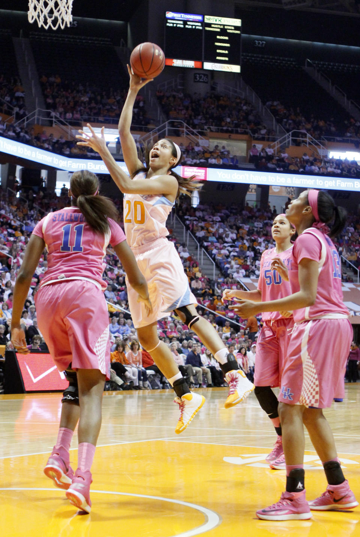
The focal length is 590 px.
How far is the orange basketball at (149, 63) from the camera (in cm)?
466.8
